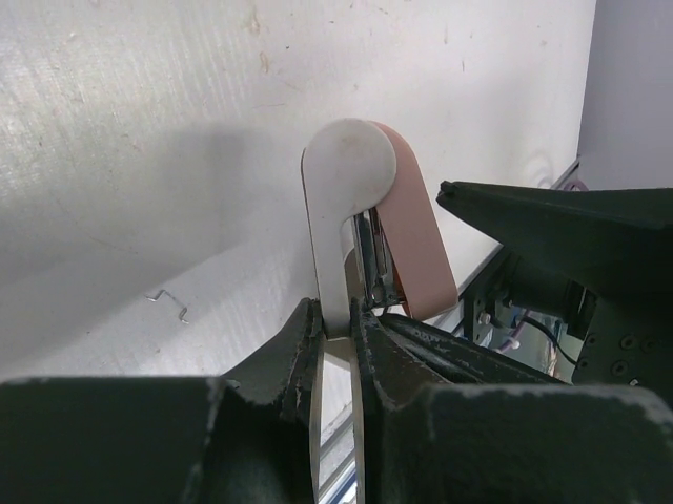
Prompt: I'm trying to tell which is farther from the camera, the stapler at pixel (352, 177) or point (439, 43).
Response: point (439, 43)

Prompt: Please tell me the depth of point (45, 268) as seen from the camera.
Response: 11.1 centimetres

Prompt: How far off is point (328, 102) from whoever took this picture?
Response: 18.1 centimetres

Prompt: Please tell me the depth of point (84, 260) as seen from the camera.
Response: 11.8 centimetres

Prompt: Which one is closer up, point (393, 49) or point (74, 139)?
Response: point (74, 139)

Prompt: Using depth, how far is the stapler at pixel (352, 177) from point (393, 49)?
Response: 13.1 centimetres

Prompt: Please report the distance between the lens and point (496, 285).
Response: 39.7 centimetres

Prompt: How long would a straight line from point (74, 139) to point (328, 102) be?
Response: 10.5 centimetres

